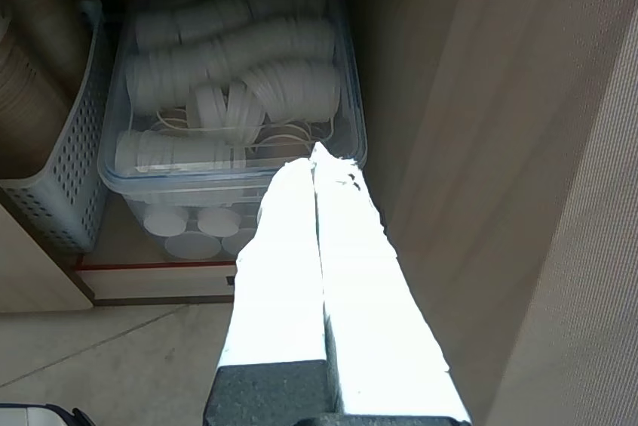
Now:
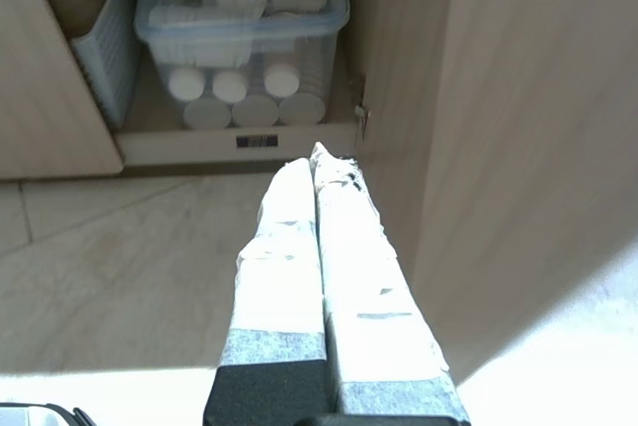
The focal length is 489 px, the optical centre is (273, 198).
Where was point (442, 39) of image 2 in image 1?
[523, 338]
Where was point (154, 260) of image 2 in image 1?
[129, 421]
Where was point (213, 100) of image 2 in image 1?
[198, 233]
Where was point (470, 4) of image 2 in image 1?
[593, 364]
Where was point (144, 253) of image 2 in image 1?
[116, 411]
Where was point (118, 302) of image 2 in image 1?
out of view
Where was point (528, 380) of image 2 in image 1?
out of view
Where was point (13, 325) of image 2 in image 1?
out of view
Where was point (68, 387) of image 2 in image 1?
out of view
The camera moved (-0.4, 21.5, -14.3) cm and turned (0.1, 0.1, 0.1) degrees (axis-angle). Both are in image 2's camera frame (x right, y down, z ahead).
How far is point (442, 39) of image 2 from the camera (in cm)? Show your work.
Match in image 1: (523, 338)
Lens distortion: small
Corrected for the turn = (523, 338) rotated by (-0.1, -0.1, -0.1) degrees = (522, 338)
Parallax in y = 338 - 39 = 299 px
Pixels from centre = 338 - 198 = 140 px
Depth = (focal length · move down - pixels from centre · move ahead) / parallax = (489 · 21.5 - 140 · (-14.3)) / 299 = (10513.5 - (-2002)) / 299 = 12515.5 / 299 = 41.9 cm
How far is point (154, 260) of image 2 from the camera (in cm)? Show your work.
Match in image 1: (129, 421)
Lens distortion: small
Corrected for the turn = (129, 421) rotated by (-0.1, -0.1, -0.1) degrees = (128, 422)
Parallax in y = 422 - 260 = 162 px
Pixels from centre = 422 - 198 = 224 px
Depth = (focal length · move down - pixels from centre · move ahead) / parallax = (489 · 21.5 - 224 · (-14.3)) / 162 = (10513.5 - (-3203.2)) / 162 = 13716.7 / 162 = 84.7 cm
